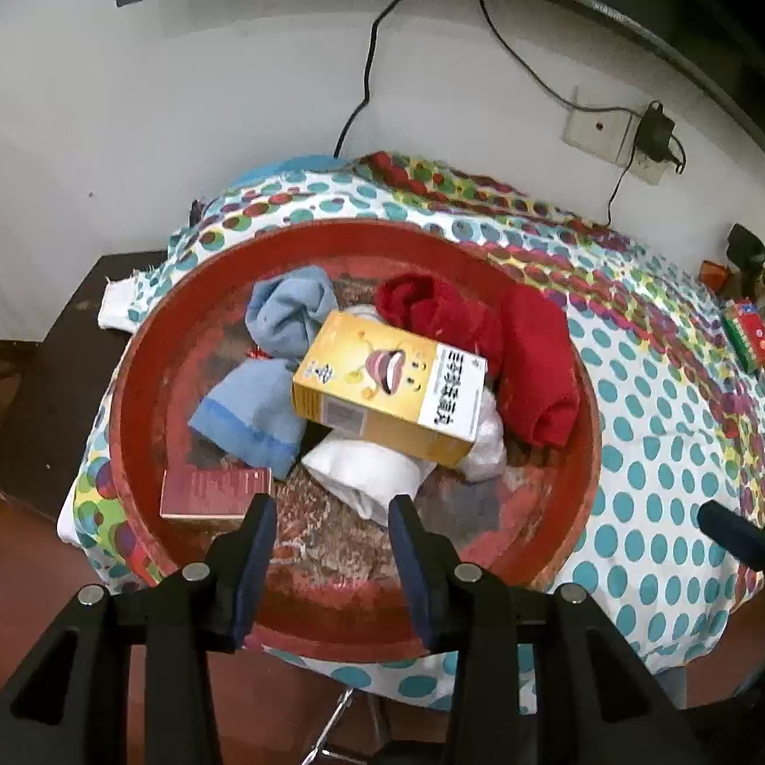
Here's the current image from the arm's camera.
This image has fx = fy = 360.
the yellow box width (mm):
57
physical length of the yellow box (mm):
85
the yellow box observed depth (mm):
159
